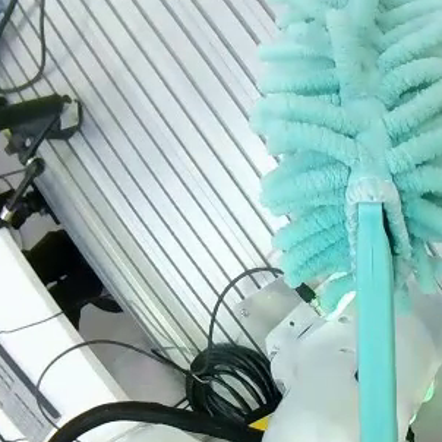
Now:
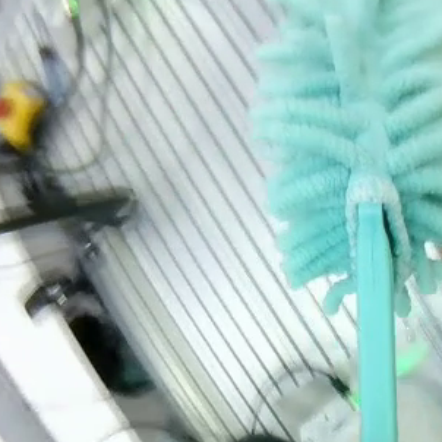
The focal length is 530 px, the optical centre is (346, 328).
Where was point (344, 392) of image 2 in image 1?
[311, 299]
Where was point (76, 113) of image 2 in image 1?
[19, 29]
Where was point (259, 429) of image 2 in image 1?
[222, 336]
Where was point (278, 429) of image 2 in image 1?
[242, 336]
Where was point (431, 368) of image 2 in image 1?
hidden
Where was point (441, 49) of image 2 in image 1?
moved
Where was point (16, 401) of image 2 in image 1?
out of view
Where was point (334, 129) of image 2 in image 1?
moved
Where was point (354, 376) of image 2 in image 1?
[319, 278]
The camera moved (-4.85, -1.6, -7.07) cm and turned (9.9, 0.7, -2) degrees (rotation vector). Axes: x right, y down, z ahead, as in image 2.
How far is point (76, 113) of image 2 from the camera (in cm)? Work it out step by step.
Same point in image 1: (19, 29)
Lens distortion: too large to triangulate
Depth by eye ≈ 67.5 cm
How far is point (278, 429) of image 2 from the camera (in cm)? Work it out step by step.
Same point in image 1: (242, 336)
Lens distortion: small
Corrected for the turn = (242, 336) rotated by (-9.9, -0.7, 2) degrees = (232, 425)
Shift in x = 232 - 278 = -46 px
Pixels from centre = 232 - 346 = -114 px
Depth = (focal length · move right - pixels from centre · move ahead) / shift = (530 · (-4.85) - (-114) · (-7.07)) / (-46) = (-2570.5 - 805.98) / (-46) = -3376.48 / (-46) = 73.4 cm
